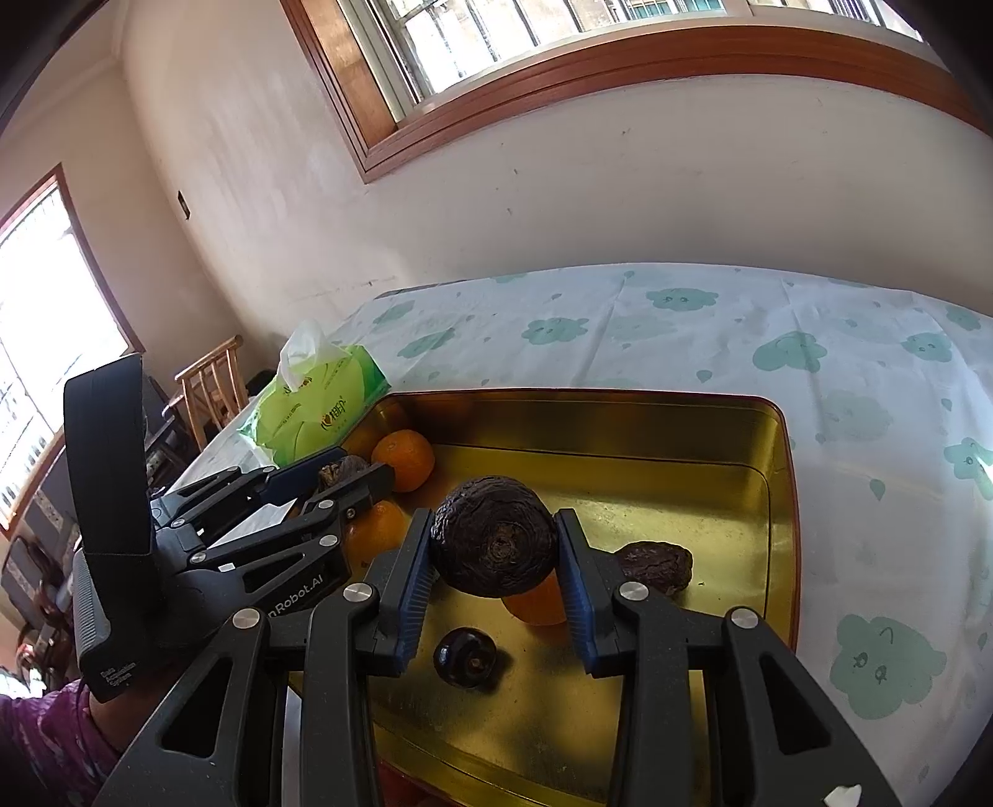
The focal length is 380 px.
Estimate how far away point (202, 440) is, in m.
1.082
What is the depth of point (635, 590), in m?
0.076
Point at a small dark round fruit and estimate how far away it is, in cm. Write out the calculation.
Pixel: (494, 539)
Endpoints: (431, 536), (557, 536)
Size in the image = 557 - 431 = 126 px
Actual size ≈ 3.7 cm
Distance from the camera = focal length × actual size / size in the image = 380 × 3.7 / 126 = 11.2 cm
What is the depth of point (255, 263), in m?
1.320
